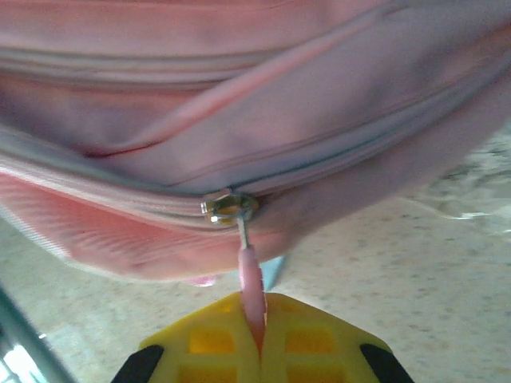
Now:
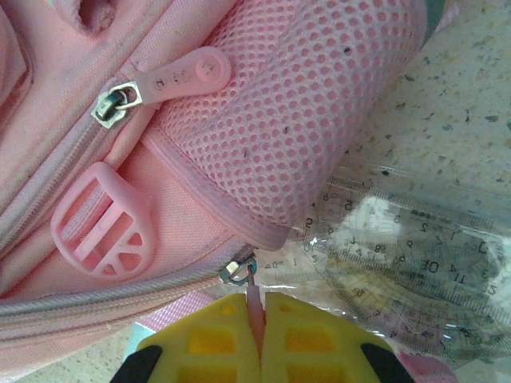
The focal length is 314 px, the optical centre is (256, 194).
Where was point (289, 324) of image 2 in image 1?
on the gripper
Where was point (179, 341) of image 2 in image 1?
on the gripper
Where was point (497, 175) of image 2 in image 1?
out of view
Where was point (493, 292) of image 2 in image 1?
out of view
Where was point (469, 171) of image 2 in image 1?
out of view
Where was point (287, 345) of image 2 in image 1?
on the gripper
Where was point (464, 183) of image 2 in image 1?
out of view
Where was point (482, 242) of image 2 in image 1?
out of view
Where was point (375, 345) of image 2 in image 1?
on the gripper
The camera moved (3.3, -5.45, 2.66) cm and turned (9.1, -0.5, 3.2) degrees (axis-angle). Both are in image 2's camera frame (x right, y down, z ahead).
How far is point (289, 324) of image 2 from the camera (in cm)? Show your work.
Same point in image 1: it moves with the camera, so can't triangulate
Estimated depth ≈ 7.1 cm
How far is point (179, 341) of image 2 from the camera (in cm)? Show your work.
Same point in image 1: it moves with the camera, so can't triangulate
Estimated depth ≈ 6.5 cm
